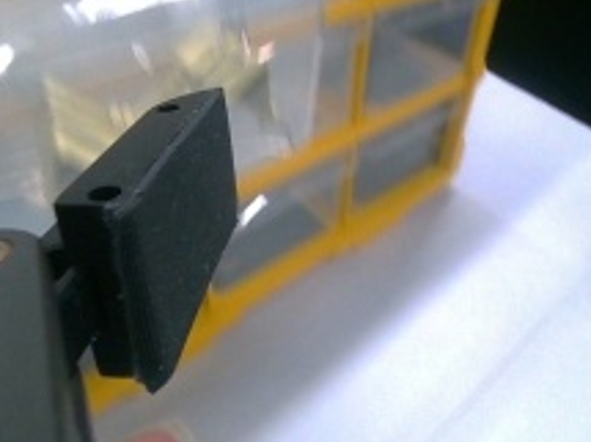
Taking depth into account, what's the distance between pixel 237,328 and pixel 331,382?
Approx. 0.075 m.
Taking depth into account, what's the distance between pixel 388,108 and pixel 419,37?
Approx. 0.054 m.
Taking depth into account, what's the distance between pixel 268,278 and pixel 531,174?
Approx. 0.295 m.
In this picture, how far from the camera is pixel 268,278?
Approx. 0.429 m.
Depth reading at pixel 388,108?
Approx. 0.418 m.
Which has more distance from the camera: pixel 531,174 or pixel 331,382?
Pixel 531,174.
Is pixel 419,37 nearer the camera than pixel 438,116, or is it the reverse?
Pixel 419,37.
